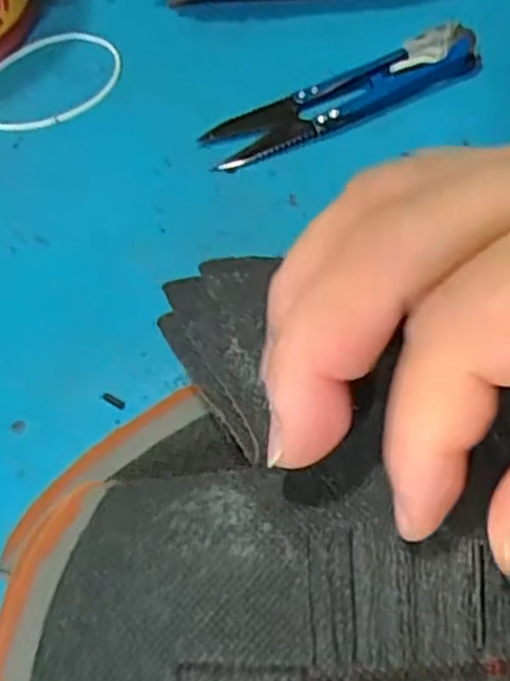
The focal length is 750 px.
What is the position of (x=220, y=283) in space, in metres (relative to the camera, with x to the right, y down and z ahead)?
(-0.008, -0.014, 0.191)

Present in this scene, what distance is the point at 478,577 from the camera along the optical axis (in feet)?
0.46

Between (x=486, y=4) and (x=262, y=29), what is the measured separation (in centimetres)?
9.0

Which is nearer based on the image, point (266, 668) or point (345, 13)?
point (266, 668)

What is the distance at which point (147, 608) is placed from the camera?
14.5 cm

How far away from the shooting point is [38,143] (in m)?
0.29

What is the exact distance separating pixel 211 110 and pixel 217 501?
18.6cm

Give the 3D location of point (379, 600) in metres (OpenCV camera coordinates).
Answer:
(0.024, 0.050, 0.140)

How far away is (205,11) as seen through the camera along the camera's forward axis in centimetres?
31.7

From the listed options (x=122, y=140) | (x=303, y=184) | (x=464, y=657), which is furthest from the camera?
(x=122, y=140)

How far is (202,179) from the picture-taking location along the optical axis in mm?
267

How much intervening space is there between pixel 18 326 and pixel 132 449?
0.201ft

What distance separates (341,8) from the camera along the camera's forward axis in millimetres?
311

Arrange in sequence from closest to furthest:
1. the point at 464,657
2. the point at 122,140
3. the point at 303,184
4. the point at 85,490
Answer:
the point at 464,657 < the point at 85,490 < the point at 303,184 < the point at 122,140

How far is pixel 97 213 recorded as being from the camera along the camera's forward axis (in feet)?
0.86

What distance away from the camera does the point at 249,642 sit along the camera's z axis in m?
0.14

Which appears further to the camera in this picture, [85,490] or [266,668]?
[85,490]

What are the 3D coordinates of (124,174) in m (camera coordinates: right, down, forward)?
(-0.046, -0.058, 0.272)

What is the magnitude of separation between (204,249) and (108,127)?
0.07 metres

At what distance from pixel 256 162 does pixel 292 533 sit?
0.510ft

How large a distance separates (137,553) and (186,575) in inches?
0.46

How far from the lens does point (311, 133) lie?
26.8cm

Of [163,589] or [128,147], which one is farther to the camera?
[128,147]
